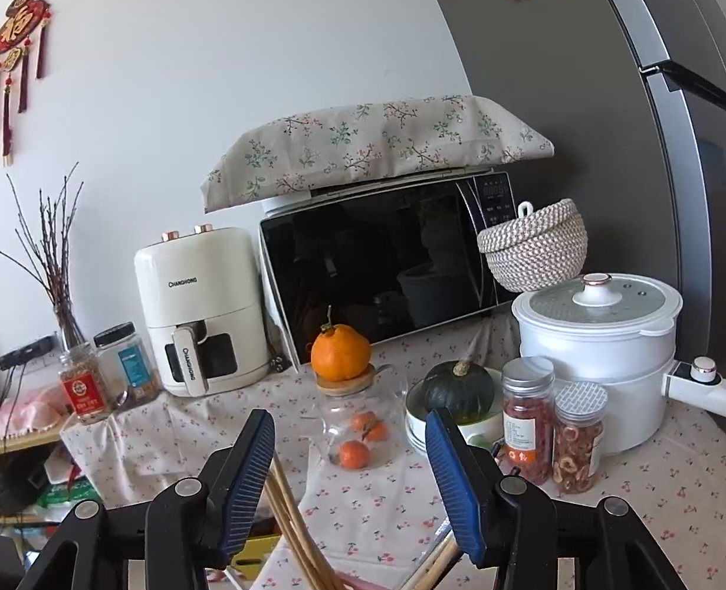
line length the spot at pixel <653, 203> to the spot at pixel <399, 280> (inches) ... 19.0
the spot at pixel <282, 498> to the spot at pixel <377, 222> straight line (inches) ... 17.6
the spot at pixel <516, 58> / the spot at pixel <361, 119> distance (inches) ... 18.8
less depth (the spot at pixel <361, 119> vs the spot at pixel <516, 58>) ... spot at pixel <361, 119>
the spot at pixel <332, 541> compared to the spot at pixel <377, 222>, nearer ... spot at pixel <332, 541>
